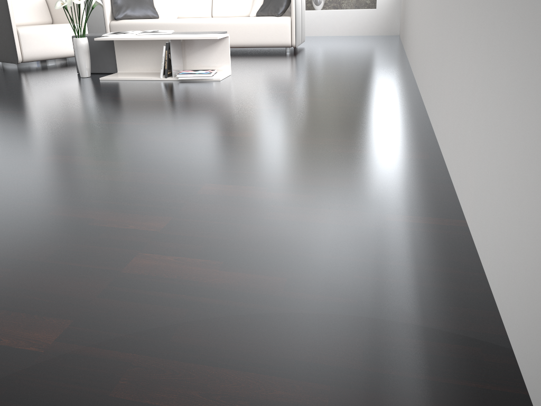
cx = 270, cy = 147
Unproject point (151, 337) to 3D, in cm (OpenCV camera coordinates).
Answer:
(-21, 33, 81)

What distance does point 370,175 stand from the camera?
1511 millimetres

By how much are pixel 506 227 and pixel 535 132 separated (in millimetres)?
212

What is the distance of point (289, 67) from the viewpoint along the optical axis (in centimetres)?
399

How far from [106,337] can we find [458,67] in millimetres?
1197

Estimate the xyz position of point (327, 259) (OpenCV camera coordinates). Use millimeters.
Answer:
(127, 249, 1032)

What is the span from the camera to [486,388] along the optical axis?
2.24 feet

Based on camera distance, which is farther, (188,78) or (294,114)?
(188,78)

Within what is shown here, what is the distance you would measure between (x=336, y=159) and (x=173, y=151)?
0.64 meters

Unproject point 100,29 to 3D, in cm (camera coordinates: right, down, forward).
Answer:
(-297, -204, 810)

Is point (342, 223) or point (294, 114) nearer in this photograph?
point (342, 223)

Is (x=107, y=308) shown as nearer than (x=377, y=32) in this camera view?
Yes

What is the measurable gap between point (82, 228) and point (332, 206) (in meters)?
0.66

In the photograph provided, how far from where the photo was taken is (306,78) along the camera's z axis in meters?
3.41

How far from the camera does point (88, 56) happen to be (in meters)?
3.70

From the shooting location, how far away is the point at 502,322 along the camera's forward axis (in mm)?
819

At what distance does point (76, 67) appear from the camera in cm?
395

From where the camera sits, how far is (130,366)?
0.74 metres

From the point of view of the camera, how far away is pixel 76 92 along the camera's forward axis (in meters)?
3.11

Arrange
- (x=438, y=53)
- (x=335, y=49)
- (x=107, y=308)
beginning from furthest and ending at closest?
(x=335, y=49) → (x=438, y=53) → (x=107, y=308)

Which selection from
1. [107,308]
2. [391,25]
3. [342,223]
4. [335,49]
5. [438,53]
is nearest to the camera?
[107,308]

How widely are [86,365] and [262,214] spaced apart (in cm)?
60

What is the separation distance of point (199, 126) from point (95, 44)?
7.07 ft
